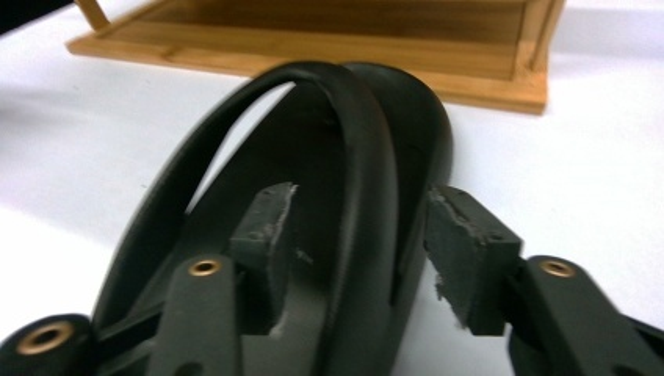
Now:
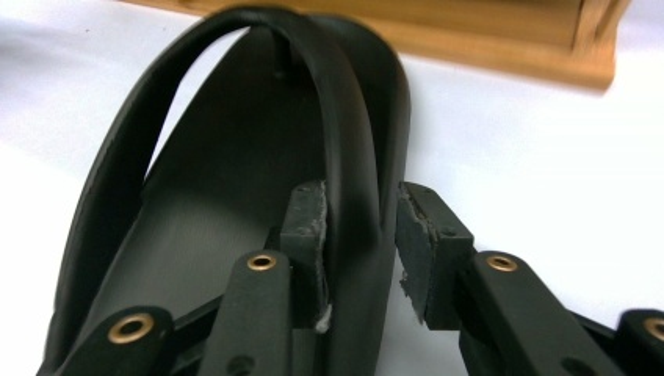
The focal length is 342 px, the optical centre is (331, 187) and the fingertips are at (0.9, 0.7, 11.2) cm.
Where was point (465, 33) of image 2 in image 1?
[419, 71]
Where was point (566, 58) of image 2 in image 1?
[506, 88]
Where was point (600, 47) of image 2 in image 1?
[534, 77]
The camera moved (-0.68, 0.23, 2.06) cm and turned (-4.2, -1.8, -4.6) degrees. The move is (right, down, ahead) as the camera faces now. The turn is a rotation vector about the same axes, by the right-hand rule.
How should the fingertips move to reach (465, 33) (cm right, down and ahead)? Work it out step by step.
In image 1: (419, 71)
Lens distortion: small
Without the rotation = (419, 71) rotated by (4.2, 1.8, 4.6) degrees = (444, 49)
Shift in x = 444 − 465 = -21 px
Pixels from centre = 444 − 331 = 113 px
Depth = (focal length × move right − pixels from centre × move ahead) ÷ shift = (342 × (-0.68) − 113 × 2.06) ÷ (-21) = (-232.56 − 232.78) ÷ (-21) = -465.34 ÷ (-21) = 22.2 cm
Right of the camera = (x − centre x) × depth ÷ focal length = (465 − 331) × 22.2 ÷ 342 = 8.7 cm
Down from the camera = (y − centre y) × depth ÷ focal length = (33 − 187) × 22.2 ÷ 342 = -10.0 cm
Offset = (right, down, depth) − fingertips = (8.7, -10.0, 22.2) − (0.9, 0.7, 11.2) = (7.8, -10.7, 11.0) cm
Between the fingers? no
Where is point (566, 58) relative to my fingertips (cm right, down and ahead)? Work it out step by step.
In image 1: (506, 88)
Lens distortion: small
Without the rotation = (506, 88) rotated by (4.2, 1.8, 4.6) degrees = (533, 74)
Shift in x = 533 − 566 = -33 px
Pixels from centre = 533 − 331 = 202 px
Depth = (focal length × move right − pixels from centre × move ahead) ÷ shift = (342 × (-0.68) − 202 × 2.06) ÷ (-33) = (-232.56 − 416.12) ÷ (-33) = -648.68 ÷ (-33) = 19.7 cm
Right of the camera ≈ 13.7 cm
Down from the camera ≈ -7.5 cm
Offset = (right, down, depth) − fingertips = (13.7, -7.5, 19.7) − (0.9, 0.7, 11.2) = (12.8, -8.2, 8.5) cm
Between the fingers? no
